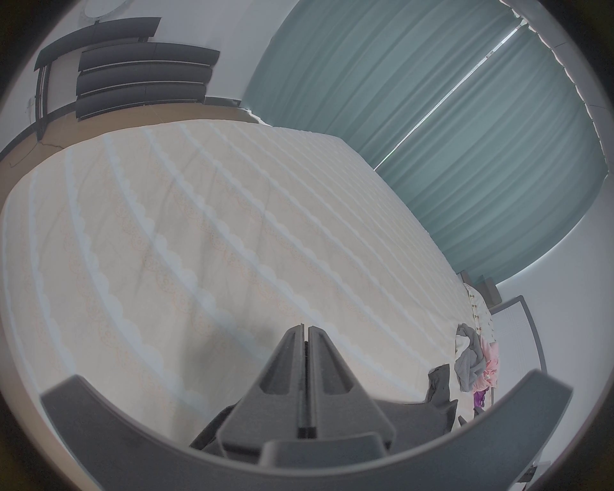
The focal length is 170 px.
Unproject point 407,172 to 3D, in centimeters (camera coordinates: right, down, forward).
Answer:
(79.5, -58.0, 112.7)

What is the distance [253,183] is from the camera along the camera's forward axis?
0.282 meters

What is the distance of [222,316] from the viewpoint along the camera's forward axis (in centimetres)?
14.9

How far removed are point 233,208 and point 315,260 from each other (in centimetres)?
14.7

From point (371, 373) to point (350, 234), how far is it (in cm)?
27.0

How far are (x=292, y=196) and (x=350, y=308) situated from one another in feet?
0.763

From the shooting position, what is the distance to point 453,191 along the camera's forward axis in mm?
998

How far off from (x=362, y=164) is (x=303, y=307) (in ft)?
3.083

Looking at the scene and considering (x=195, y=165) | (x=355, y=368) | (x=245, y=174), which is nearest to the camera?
(x=355, y=368)

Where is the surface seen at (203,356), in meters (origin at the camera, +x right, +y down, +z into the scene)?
(-0.095, 0.102, 0.119)

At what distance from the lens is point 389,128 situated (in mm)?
1032

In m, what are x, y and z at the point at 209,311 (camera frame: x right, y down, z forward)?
(-0.097, 0.066, 0.145)

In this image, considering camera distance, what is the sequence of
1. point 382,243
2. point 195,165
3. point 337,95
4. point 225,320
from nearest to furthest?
point 225,320
point 195,165
point 382,243
point 337,95

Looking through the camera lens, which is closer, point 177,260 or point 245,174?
point 177,260

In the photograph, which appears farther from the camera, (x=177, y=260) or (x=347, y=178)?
(x=347, y=178)

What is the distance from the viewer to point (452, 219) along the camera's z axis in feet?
3.588

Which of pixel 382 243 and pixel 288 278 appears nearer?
pixel 288 278

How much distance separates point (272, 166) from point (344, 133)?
1227 mm

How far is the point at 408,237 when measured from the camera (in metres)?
0.621

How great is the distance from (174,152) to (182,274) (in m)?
0.226

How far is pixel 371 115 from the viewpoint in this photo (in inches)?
41.05

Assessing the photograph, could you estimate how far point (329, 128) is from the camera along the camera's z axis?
1.248 m

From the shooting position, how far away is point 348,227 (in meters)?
0.373
